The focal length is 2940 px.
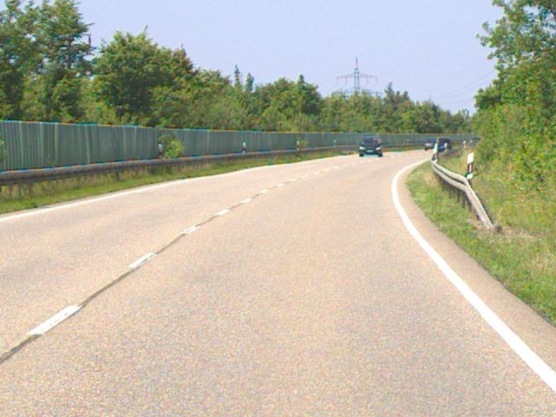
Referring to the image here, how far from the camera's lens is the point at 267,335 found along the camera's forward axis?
22.9 m

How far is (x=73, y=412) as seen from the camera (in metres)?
16.2

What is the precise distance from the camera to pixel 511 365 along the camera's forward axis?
65.1 ft

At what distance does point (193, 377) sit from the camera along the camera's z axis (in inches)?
731

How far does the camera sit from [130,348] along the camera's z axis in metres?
20.9

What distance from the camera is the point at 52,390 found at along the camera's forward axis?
1749cm

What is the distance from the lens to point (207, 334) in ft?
75.0

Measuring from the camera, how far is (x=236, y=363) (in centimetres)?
2003

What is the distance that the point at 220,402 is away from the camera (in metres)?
17.1
